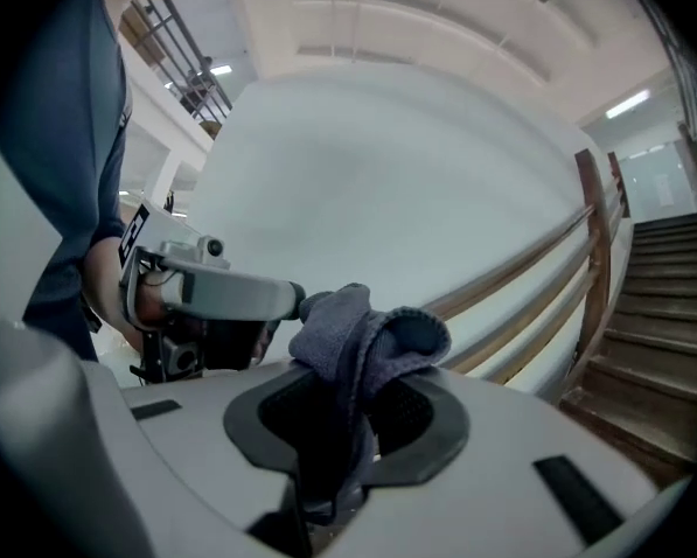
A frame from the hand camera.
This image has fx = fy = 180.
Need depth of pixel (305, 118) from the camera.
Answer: 444 mm
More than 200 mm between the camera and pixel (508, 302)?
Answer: yep
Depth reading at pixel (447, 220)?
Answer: 484 mm
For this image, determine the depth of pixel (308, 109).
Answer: 442 mm
